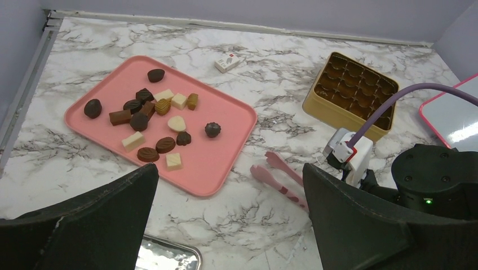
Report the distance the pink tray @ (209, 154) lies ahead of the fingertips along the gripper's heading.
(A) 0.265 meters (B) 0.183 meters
(B) 0.183 meters
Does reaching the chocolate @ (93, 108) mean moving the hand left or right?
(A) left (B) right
(A) left
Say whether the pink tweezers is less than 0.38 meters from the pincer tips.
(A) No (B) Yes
(B) Yes
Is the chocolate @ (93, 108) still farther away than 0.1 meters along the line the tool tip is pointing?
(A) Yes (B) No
(A) Yes
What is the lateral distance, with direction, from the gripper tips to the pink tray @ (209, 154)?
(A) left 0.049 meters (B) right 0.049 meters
(A) left 0.049 meters
